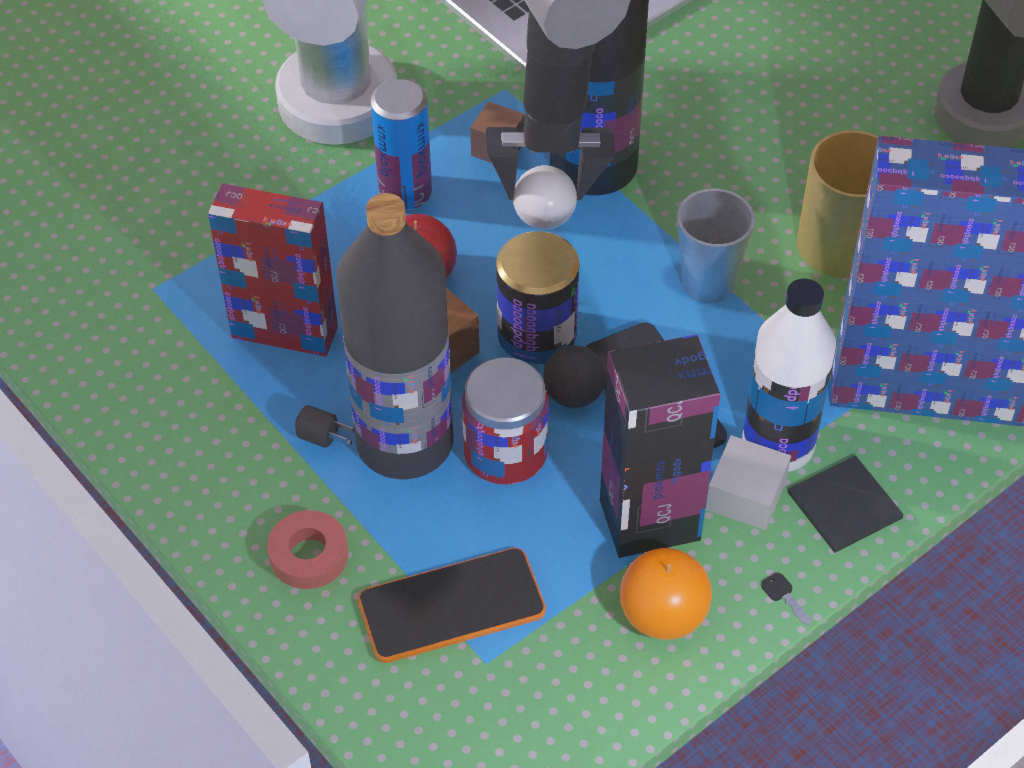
The camera sees the plug at 319,427 at a depth of 1.8 m.
The spot at pixel 839,496 is at a depth of 1.7 m.
From where the picture was taken, the ball at 574,376 is about 1.8 m away.
The depth of the spot at pixel 603,355 is 1.8 m.
From the lens, the block at 748,482 is about 1.7 m away.
